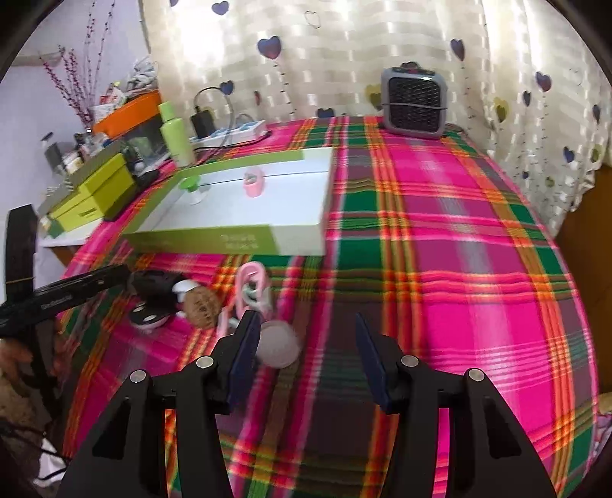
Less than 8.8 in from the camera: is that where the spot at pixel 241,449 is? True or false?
true

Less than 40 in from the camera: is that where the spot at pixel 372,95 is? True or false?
true

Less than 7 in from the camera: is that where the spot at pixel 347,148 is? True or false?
false

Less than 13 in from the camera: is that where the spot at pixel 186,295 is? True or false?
true

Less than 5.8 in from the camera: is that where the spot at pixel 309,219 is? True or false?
false

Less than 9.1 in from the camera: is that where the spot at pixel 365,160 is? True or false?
false

